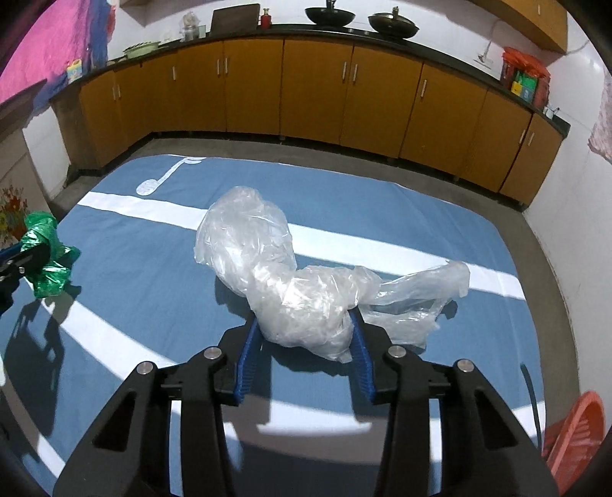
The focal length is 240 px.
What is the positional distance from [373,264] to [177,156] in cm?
29.5

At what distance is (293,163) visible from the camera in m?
1.262

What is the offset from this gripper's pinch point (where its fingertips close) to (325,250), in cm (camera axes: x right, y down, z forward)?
(1.5, -3.5, 5.0)

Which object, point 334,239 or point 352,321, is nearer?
point 352,321

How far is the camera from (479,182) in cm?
122.6

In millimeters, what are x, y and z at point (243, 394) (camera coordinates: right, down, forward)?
(-20, 48, 65)

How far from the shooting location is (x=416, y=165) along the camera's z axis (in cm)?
138.6

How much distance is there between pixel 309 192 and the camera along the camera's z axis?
8.97 inches

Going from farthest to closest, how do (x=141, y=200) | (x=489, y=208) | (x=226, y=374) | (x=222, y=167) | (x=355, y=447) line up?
(x=489, y=208)
(x=222, y=167)
(x=141, y=200)
(x=355, y=447)
(x=226, y=374)

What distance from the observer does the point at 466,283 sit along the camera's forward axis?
123 mm

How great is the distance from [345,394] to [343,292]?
0.197ft

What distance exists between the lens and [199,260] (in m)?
0.127

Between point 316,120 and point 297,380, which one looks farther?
point 316,120

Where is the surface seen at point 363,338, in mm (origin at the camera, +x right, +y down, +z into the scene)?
(23, 34, 83)

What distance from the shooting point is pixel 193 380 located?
5.8 centimetres

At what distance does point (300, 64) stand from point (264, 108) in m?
0.367

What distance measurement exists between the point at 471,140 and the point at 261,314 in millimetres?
1558

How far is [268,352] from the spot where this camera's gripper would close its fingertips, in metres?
0.032

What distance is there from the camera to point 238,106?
1.255 metres

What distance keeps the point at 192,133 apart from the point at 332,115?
1.096m

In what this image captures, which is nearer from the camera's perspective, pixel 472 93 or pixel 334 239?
pixel 334 239

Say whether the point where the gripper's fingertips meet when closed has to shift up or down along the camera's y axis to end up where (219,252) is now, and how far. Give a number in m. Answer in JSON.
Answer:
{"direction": "up", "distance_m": 0.034}

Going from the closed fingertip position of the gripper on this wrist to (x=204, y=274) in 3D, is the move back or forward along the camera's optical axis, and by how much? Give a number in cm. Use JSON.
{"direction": "forward", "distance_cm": 2.8}

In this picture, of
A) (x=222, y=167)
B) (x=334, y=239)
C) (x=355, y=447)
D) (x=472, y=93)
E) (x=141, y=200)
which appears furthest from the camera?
(x=472, y=93)

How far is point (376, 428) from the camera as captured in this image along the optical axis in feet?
0.313

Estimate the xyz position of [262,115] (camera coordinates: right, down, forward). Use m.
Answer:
(-0.263, -0.828, 1.284)

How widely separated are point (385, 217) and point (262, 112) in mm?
1376
